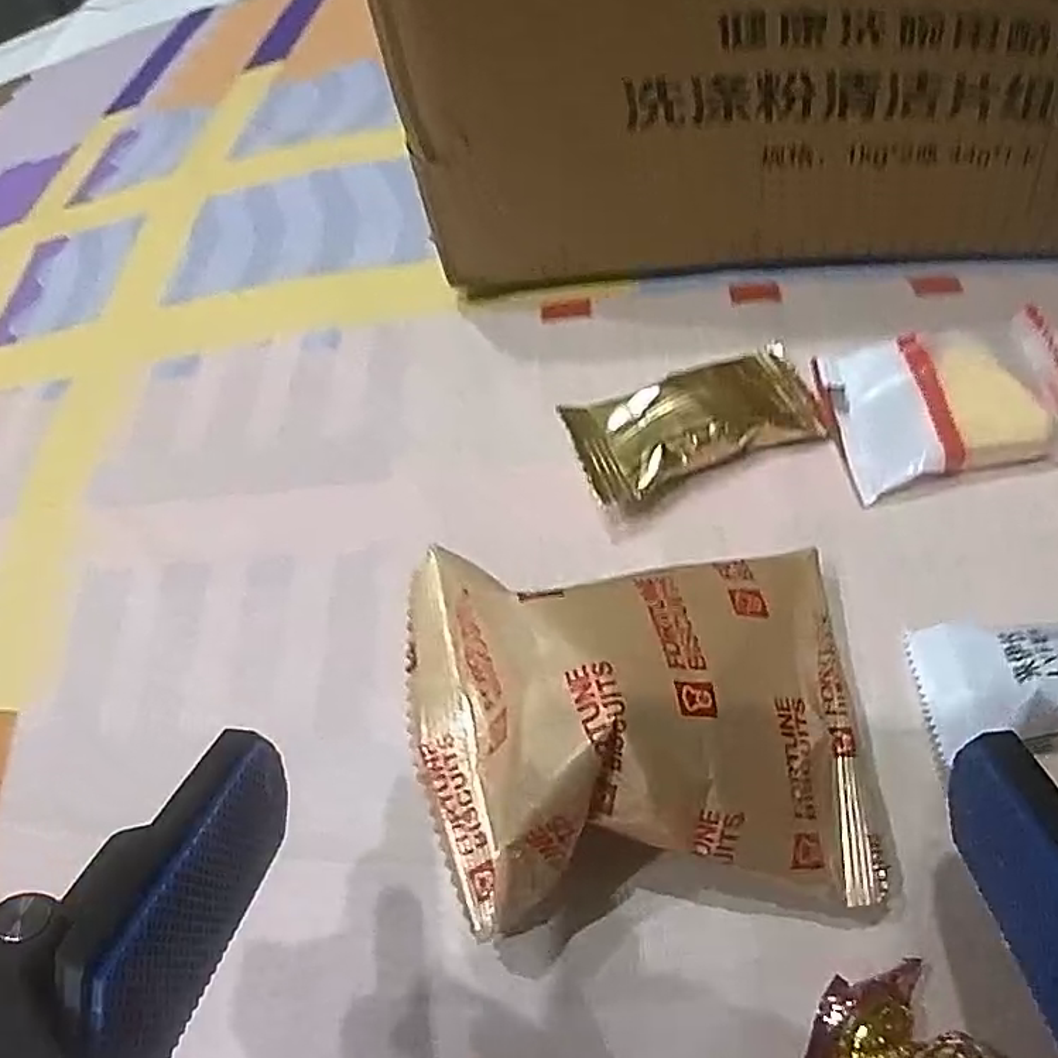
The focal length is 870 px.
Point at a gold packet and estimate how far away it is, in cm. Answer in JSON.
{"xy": [685, 423], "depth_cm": 18.4}
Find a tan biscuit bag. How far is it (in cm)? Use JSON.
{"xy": [643, 726], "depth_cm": 11.8}
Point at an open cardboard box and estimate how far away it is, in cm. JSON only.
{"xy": [827, 34], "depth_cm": 16.4}
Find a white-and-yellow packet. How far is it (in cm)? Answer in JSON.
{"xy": [940, 415], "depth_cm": 17.9}
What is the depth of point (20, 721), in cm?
16.8
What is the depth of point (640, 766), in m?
0.118
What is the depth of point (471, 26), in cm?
16.0
